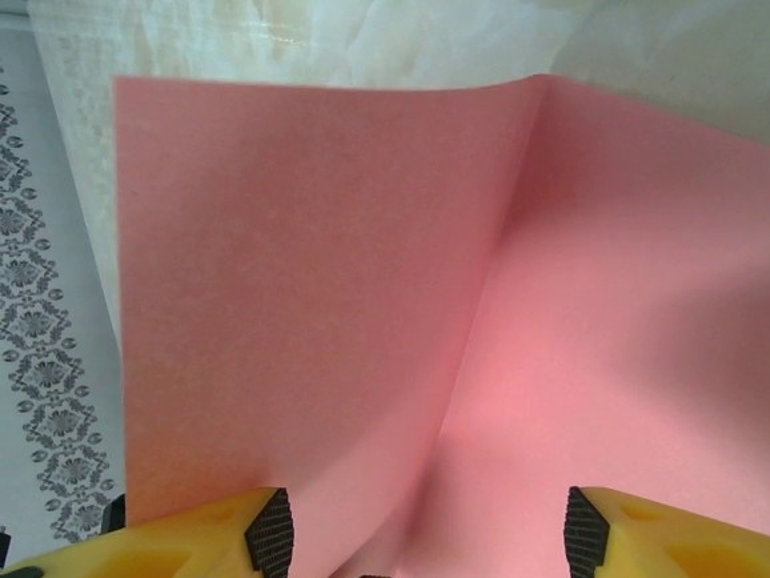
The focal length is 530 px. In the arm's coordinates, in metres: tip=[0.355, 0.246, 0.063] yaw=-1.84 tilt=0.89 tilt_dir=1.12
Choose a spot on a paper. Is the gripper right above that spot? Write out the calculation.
Paper: pixel (401, 284)
Spot straight below the gripper: (595, 419)
Gap right in the picture: about -0.022 m
Gap up in the picture: about 0.036 m
Picture right, in the arm's axes = (cos(yaw), sin(yaw)) = (cos(-1.84), sin(-1.84)) = (-0.266, -0.964)
Picture up, in the arm's axes = (-sin(yaw), cos(yaw)) = (0.964, -0.266)
Move = gap right * picture right + gap up * picture up = -0.022 * (-0.266, -0.964) + 0.036 * (0.964, -0.266) = (0.041, 0.012) m
New position = tip + move = (0.355, 0.246) + (0.041, 0.012) = (0.396, 0.258) m
Distance to move = sqrt(0.041^2 + 0.012^2) = 0.043 m
Lined up (within 0.02 m)? 0.043 >= 0.02, so no
